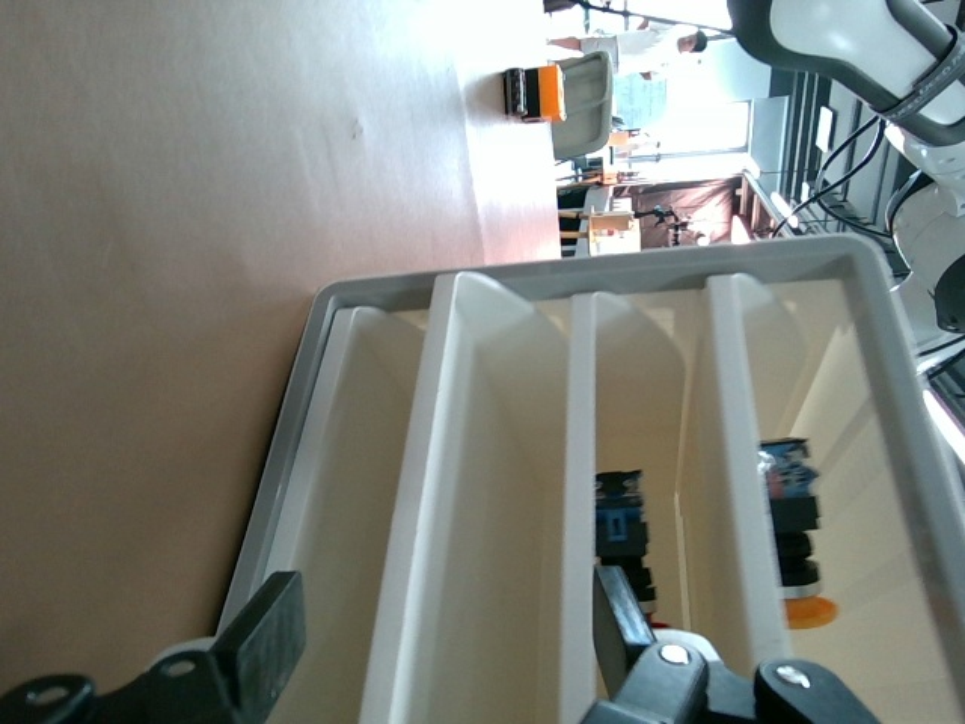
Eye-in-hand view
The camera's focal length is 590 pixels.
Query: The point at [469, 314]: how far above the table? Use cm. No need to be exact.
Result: About 9 cm.
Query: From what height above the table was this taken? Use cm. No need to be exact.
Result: About 18 cm.
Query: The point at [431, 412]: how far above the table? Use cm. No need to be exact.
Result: About 9 cm.
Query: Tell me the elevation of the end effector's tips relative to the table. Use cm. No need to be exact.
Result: About 13 cm.
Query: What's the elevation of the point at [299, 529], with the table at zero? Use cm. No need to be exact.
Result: About 3 cm.
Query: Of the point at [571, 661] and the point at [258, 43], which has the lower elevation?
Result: The point at [258, 43].
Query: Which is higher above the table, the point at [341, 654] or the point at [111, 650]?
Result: The point at [341, 654].
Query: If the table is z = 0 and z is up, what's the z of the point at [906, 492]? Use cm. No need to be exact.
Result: About 28 cm.
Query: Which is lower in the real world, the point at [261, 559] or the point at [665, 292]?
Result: The point at [261, 559].
